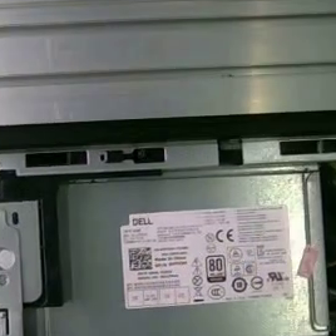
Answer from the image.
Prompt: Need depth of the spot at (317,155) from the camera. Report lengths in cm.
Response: 23.3

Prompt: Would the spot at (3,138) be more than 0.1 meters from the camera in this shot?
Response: Yes.

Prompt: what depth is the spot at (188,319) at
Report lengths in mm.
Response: 224

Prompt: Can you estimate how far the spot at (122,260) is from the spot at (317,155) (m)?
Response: 0.098

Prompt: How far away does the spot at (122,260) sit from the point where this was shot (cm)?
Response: 22.1

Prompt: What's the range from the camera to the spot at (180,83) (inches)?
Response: 15.7

